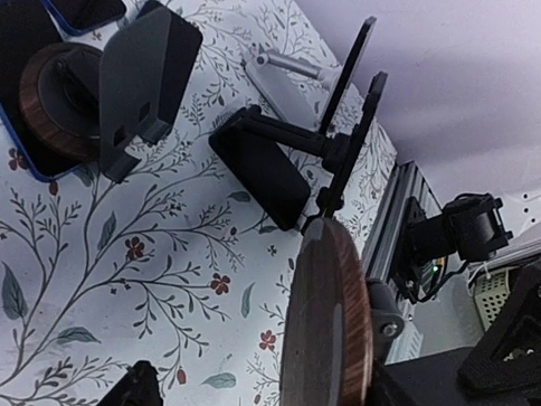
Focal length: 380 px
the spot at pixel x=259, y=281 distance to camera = 31.3 cm
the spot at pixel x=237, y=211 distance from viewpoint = 32.2 cm
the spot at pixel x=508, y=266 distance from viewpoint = 70.2 cm
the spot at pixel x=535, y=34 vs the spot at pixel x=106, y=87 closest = the spot at pixel x=106, y=87
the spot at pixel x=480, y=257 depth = 46.0 cm
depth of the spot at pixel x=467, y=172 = 66.4 cm
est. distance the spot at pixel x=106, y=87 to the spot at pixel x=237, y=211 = 16.6 cm
